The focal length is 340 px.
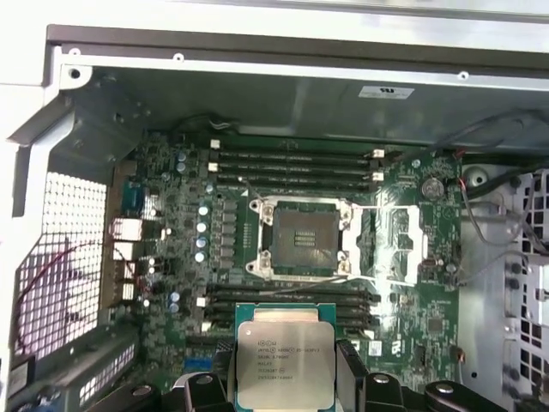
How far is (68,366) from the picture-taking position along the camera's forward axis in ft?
0.704

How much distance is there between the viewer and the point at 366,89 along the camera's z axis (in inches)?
7.97

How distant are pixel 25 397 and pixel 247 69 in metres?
0.209

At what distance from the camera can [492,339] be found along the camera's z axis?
1.053 ft

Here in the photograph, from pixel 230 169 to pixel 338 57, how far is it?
162mm

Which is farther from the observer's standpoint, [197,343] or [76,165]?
[197,343]

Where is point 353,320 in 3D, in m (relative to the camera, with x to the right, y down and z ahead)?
(0.070, 0.097, 0.298)

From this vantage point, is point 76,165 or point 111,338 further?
point 111,338

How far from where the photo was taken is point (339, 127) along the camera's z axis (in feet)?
0.919

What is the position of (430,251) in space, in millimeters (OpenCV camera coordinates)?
(141, 38, 307)

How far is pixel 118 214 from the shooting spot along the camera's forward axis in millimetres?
287

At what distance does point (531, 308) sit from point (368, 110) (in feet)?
0.586

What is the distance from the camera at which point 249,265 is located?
303 millimetres

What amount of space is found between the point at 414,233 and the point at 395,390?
176mm

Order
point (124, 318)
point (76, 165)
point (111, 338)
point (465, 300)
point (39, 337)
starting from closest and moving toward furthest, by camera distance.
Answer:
point (39, 337) → point (76, 165) → point (111, 338) → point (124, 318) → point (465, 300)

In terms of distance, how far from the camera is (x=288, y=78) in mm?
168

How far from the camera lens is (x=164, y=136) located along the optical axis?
31.0 cm

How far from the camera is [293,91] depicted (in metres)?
0.209

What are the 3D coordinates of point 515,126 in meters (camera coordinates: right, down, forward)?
(0.171, -0.059, 0.238)

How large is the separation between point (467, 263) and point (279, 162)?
0.203 metres

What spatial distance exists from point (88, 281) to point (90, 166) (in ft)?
0.280

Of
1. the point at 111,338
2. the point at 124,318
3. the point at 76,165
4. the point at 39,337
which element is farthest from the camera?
the point at 124,318
